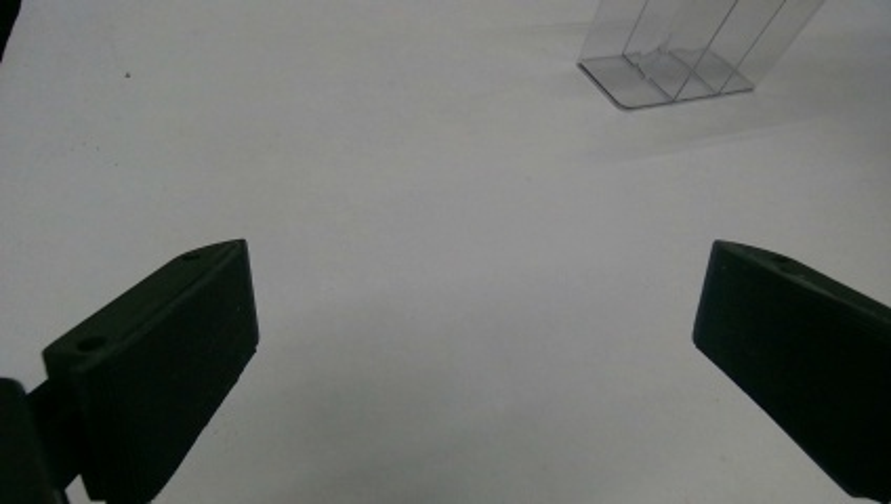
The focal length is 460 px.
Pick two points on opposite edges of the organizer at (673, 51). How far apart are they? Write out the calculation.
Actual size ≈ 13.6 cm
Opposite edges: (581, 54), (780, 54)
Size in pixels = 780 − 581 = 199 px
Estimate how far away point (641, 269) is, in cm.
21.6
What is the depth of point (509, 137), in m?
0.262
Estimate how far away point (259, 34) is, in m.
0.290
